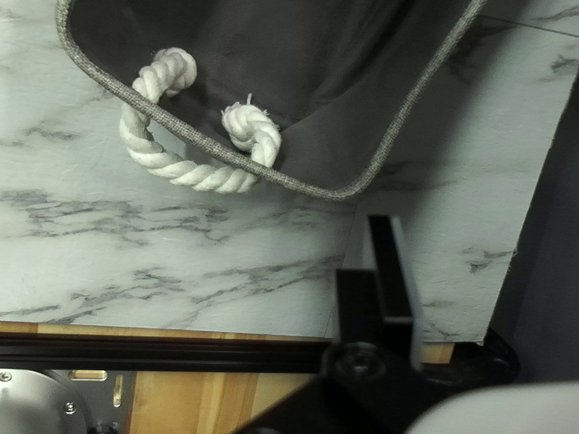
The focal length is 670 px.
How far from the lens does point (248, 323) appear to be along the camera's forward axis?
54.6 centimetres

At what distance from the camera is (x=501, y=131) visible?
0.533 m

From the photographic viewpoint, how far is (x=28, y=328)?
1.675 ft

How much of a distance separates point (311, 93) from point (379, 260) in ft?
1.192

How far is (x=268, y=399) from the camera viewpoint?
0.586 meters

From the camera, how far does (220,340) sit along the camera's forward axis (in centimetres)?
55.0

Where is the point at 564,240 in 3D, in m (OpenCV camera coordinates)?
(0.236, 0.021, 0.572)

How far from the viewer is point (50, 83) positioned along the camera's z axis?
44.4 cm

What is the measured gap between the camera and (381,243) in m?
0.130

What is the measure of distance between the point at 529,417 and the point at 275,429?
1.53 inches

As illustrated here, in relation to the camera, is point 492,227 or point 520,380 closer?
point 492,227

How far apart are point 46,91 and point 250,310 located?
8.87 inches

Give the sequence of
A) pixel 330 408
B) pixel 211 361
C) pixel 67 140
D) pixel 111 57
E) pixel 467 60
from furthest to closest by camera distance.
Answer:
pixel 211 361
pixel 467 60
pixel 67 140
pixel 111 57
pixel 330 408

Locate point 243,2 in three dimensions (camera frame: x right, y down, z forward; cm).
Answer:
(-3.0, -14.2, 44.6)

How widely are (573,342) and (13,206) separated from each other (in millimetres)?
457

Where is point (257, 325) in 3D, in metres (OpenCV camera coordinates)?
(-0.026, 0.089, 0.548)

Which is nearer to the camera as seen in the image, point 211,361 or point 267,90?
point 267,90

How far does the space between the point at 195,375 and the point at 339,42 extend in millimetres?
292

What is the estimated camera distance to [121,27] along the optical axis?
1.282 ft

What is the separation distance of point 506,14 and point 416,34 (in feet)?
0.364

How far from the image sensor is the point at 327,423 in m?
0.101

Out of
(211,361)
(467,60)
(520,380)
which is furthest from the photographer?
(520,380)

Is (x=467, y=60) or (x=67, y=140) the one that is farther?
(x=467, y=60)
